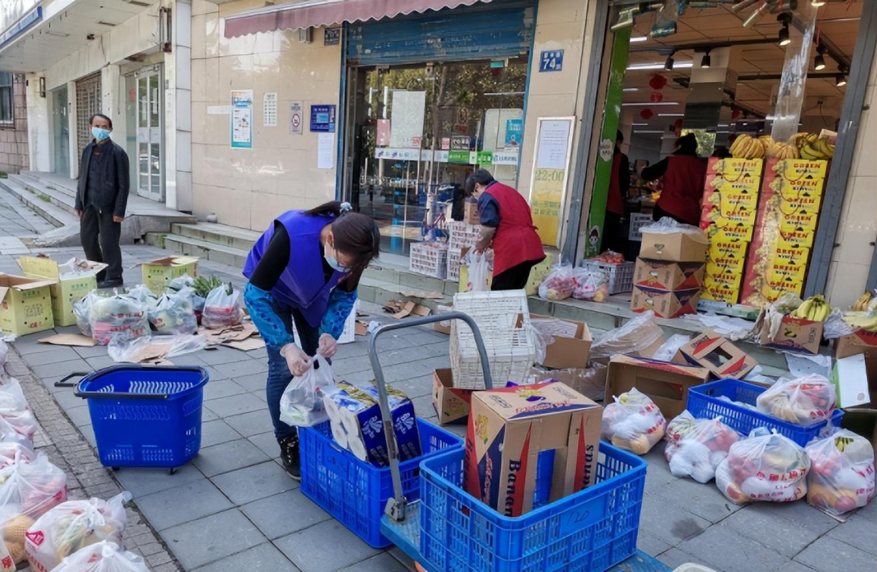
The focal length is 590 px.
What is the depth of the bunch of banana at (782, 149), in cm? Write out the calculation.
Endpoints: (765, 153), (798, 152)
Actual size: about 29.2 cm
Size in pixels = sqrt((798 - 765)^2 + (153 - 152)^2) = 33 px
Depth = focal length * actual size / size in pixels = 590 * 29.2 / 33 = 522.1 cm
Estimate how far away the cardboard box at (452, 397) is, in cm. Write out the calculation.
Endpoints: (448, 368), (448, 424)
Actual size: about 37.1 cm
Size in pixels = 424 - 368 = 56 px
Depth = focal length * actual size / size in pixels = 590 * 37.1 / 56 = 390.9 cm
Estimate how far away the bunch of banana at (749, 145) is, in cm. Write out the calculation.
Endpoints: (730, 146), (766, 150)
Actual size: about 33.3 cm
Size in pixels = sqrt((766 - 730)^2 + (150 - 146)^2) = 36 px
Depth = focal length * actual size / size in pixels = 590 * 33.3 / 36 = 545.8 cm
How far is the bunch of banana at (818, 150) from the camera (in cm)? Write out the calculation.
Endpoints: (799, 148), (834, 148)
Actual size: about 30.5 cm
Size in pixels = 834 - 799 = 35 px
Depth = focal length * actual size / size in pixels = 590 * 30.5 / 35 = 514.1 cm
